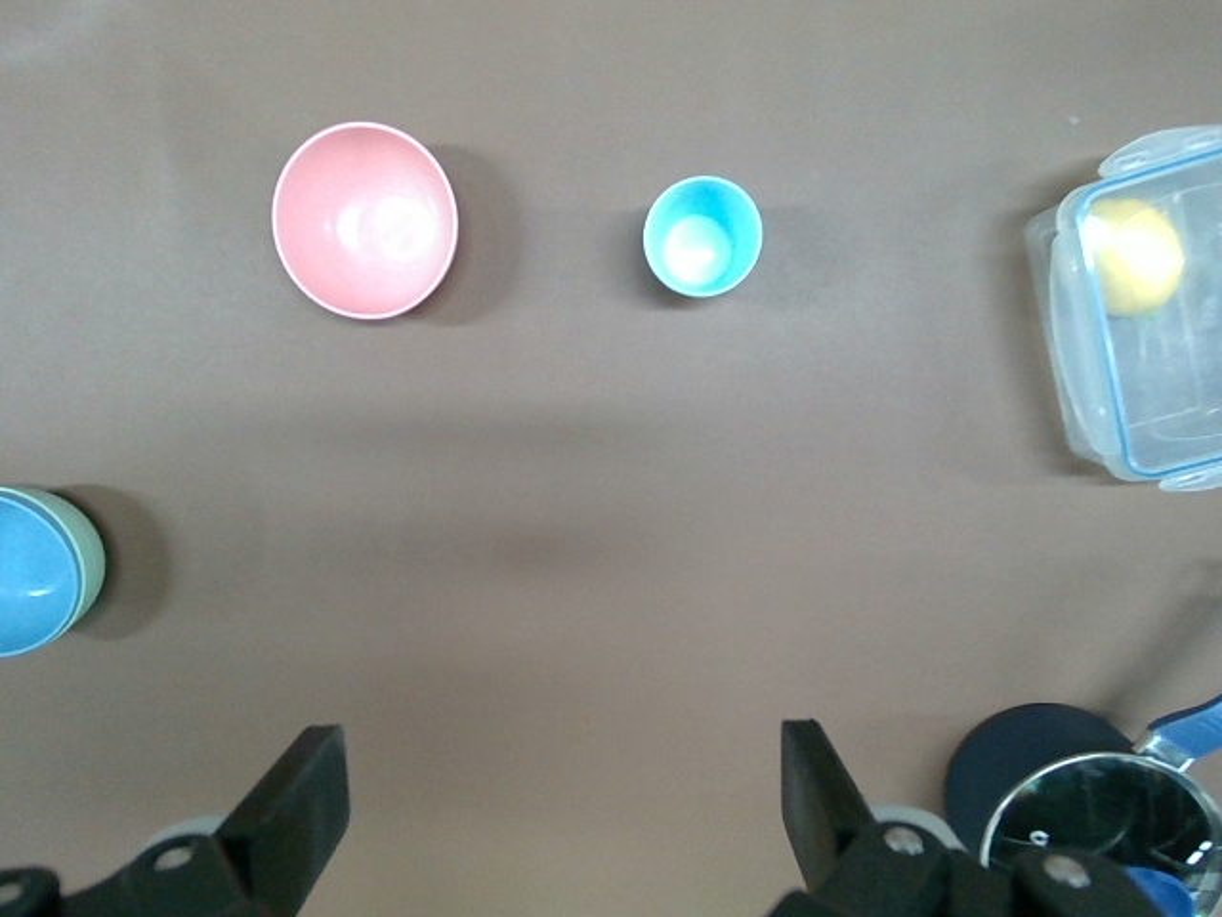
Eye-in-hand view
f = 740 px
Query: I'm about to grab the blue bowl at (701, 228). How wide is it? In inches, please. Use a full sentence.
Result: Measured across, the blue bowl at (701, 228) comes to 3.2 in.
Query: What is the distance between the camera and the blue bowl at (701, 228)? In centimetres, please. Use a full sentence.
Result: Along the camera's viewing axis, the blue bowl at (701, 228) is 54.7 cm out.
